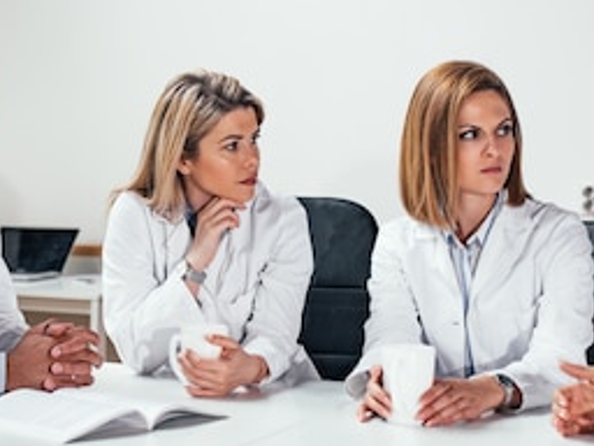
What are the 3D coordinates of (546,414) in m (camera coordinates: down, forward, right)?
(0.30, 2.16, 0.40)

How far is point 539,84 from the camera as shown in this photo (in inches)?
158

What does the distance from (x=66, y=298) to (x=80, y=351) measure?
166 cm

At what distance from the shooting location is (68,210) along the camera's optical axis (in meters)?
4.61

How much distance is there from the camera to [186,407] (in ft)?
6.62

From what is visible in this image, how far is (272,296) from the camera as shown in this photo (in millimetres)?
2721

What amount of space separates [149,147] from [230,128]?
20cm

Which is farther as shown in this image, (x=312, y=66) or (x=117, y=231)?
(x=312, y=66)

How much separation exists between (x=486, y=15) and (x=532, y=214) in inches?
63.0

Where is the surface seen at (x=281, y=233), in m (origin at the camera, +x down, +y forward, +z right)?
(0.02, 2.80, -0.03)

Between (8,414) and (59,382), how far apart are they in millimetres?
314

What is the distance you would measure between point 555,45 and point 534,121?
9.1 inches

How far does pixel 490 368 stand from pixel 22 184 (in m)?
2.56

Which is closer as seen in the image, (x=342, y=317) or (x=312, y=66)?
(x=342, y=317)

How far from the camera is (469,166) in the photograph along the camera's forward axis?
254cm

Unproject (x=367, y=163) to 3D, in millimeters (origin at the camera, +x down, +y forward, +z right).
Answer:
(-186, 4221, 221)

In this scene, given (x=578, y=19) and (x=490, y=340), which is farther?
(x=578, y=19)

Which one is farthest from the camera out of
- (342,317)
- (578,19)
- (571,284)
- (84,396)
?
(578,19)

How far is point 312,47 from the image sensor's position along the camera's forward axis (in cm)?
429

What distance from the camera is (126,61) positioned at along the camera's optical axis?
453 centimetres

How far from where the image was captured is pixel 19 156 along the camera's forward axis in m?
4.68

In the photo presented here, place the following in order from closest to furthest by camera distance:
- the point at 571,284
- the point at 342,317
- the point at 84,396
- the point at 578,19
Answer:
the point at 84,396, the point at 571,284, the point at 342,317, the point at 578,19

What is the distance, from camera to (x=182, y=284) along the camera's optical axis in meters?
2.60
